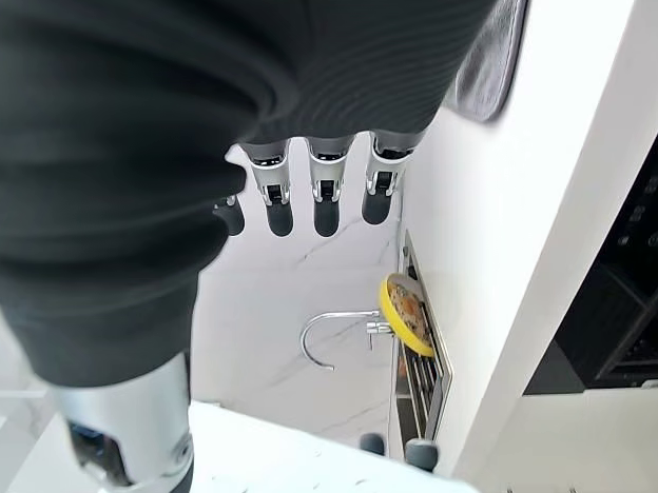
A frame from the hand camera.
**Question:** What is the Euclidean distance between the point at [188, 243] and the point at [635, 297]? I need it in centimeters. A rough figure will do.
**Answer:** ~41cm.

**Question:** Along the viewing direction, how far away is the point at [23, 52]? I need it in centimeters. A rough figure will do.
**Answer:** ~4cm.

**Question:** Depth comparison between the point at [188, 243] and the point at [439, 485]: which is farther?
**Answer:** The point at [439, 485].

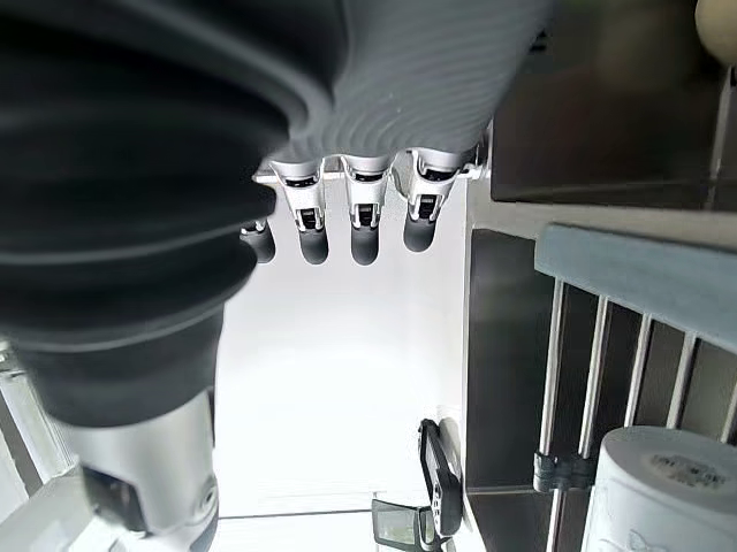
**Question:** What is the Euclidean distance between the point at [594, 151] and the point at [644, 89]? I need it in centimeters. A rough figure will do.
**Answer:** ~5cm.

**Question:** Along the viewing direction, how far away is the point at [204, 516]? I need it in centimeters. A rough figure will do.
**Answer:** ~8cm.

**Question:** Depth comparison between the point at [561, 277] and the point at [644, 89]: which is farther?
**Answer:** The point at [644, 89].

